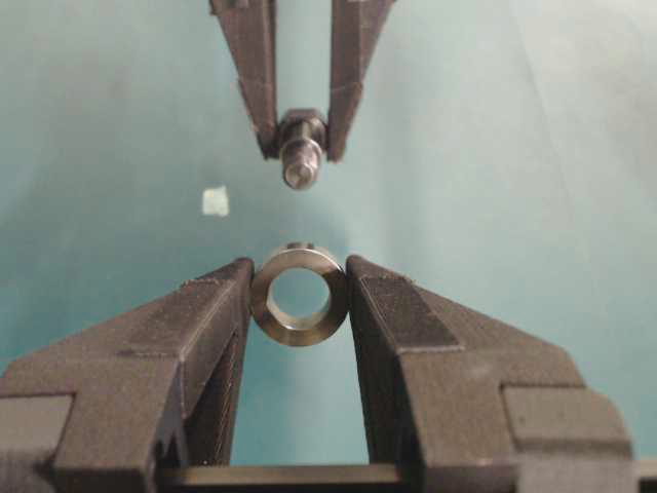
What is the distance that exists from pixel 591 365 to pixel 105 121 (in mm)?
257

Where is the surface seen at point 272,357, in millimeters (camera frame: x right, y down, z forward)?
(-18, 48, 274)

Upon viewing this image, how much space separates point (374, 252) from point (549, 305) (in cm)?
8.6

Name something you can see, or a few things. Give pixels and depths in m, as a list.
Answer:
- washer [299, 295]: 0.288 m

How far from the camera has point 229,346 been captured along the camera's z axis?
139mm

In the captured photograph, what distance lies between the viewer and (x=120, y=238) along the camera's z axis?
291 millimetres

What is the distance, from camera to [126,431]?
80 millimetres

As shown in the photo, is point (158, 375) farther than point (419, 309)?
No

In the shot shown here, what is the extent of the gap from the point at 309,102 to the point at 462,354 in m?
0.258

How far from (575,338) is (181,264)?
182 mm

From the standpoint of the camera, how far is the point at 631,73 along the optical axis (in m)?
0.396

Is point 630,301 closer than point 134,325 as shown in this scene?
No

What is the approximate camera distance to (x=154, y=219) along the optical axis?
0.977 feet

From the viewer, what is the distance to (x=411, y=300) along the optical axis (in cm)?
12.4

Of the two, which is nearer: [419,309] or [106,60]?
[419,309]

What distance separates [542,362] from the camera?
0.094m

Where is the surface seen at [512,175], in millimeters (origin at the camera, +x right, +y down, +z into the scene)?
(102, -35, 340)

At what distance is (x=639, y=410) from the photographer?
0.938ft
